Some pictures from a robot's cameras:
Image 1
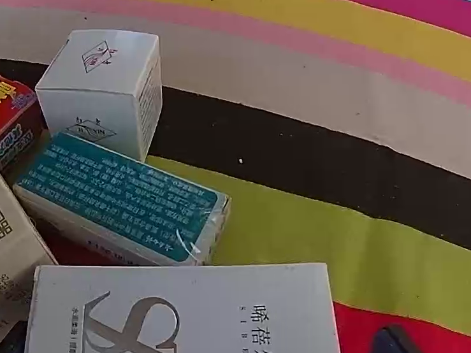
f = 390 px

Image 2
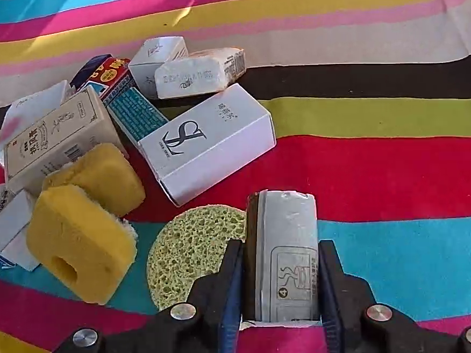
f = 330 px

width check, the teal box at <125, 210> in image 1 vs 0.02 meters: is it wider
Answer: Yes
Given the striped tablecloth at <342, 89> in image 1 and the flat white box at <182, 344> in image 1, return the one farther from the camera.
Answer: striped tablecloth
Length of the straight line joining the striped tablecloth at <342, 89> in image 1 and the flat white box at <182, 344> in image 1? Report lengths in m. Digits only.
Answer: 0.163
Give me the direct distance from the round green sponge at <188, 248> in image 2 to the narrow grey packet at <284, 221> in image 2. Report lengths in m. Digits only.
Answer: 0.092
